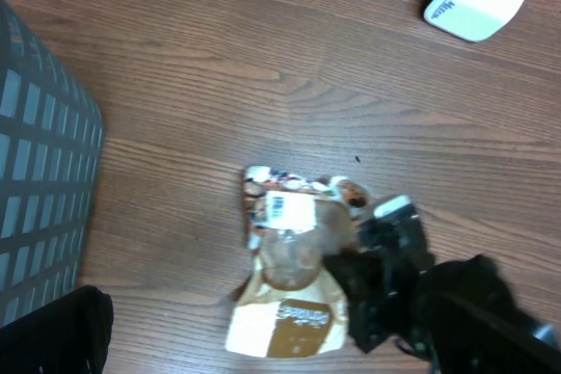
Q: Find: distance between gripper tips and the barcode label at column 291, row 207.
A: Approximately 30.4 centimetres
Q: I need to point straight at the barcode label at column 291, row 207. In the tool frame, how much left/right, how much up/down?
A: Right 2.6 centimetres / down 12.3 centimetres
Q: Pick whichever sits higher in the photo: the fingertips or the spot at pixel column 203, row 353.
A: The fingertips
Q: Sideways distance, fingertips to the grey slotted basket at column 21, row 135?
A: Left 15.6 centimetres
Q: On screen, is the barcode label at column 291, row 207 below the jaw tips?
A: No
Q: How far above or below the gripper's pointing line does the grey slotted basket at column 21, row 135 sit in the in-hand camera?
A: Up 0.9 centimetres
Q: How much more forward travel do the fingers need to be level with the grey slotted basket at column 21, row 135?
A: Approximately 13.3 centimetres
